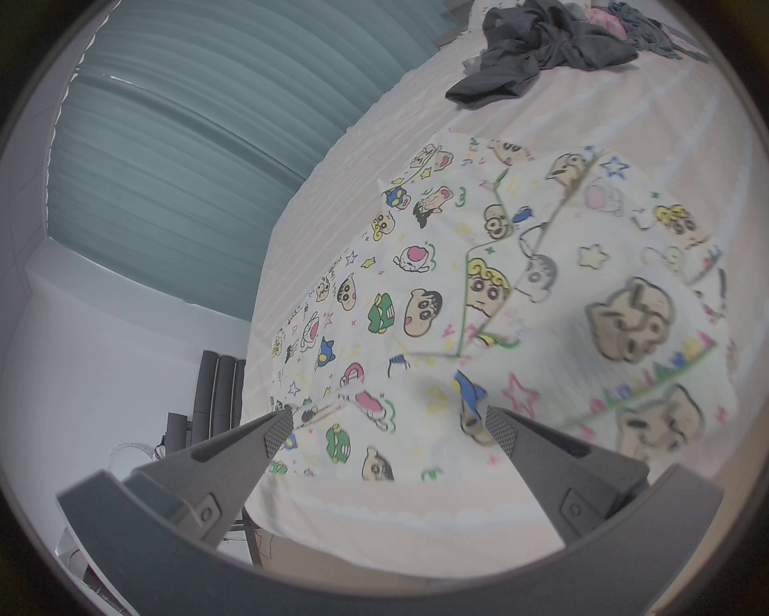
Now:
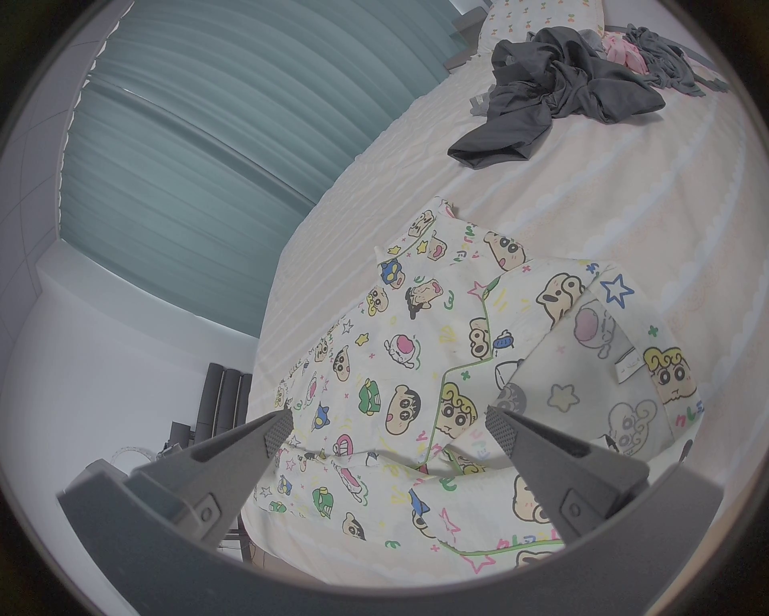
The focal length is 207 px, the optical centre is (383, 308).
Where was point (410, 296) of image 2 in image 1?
[418, 208]
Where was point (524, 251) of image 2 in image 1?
[527, 149]
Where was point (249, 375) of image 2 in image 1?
[244, 360]
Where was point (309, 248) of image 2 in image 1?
[304, 213]
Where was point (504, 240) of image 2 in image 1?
[506, 144]
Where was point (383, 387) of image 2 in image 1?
[396, 296]
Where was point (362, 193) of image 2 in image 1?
[358, 153]
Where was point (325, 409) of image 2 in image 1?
[329, 344]
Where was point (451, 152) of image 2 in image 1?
[448, 95]
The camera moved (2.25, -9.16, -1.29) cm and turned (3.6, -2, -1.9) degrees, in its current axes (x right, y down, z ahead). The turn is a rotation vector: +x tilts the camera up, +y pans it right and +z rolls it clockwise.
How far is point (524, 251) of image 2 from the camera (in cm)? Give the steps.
In image 1: (527, 149)
Lens distortion: too large to triangulate
Estimated depth ~ 16.9 cm
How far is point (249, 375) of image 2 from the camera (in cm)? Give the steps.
In image 1: (244, 360)
Lens distortion: too large to triangulate
Estimated depth ~ 185.0 cm
